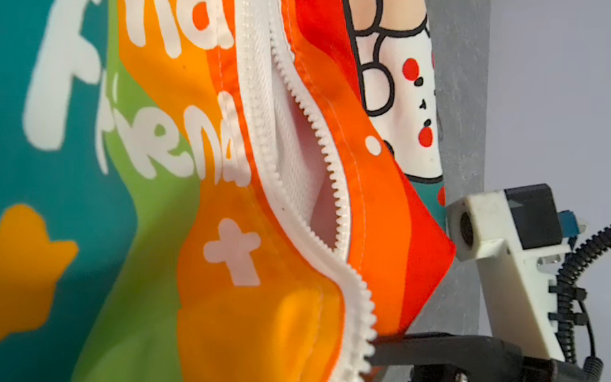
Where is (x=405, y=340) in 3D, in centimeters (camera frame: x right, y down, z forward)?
(4.4, 6.3, 20.8)

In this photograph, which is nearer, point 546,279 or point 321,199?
point 321,199

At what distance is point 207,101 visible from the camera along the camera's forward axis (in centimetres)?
16.0

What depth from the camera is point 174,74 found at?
148 millimetres

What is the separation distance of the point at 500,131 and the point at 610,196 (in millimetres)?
158

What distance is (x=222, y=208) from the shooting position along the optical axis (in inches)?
6.00

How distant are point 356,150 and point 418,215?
4.0cm

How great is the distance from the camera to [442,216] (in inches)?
10.38

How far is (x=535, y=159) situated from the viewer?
680 millimetres

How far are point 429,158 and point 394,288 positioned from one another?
75mm

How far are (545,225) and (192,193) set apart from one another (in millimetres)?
181

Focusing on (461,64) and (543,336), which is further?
(461,64)

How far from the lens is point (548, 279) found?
0.754 feet

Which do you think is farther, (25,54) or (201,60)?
(201,60)

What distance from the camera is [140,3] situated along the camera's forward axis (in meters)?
0.14

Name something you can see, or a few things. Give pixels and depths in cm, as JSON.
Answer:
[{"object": "zipper", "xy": [261, 45], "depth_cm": 17.9}]

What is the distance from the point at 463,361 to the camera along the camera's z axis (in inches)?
7.97

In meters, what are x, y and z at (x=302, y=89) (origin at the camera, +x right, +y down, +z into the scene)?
(-0.002, -0.041, 0.208)
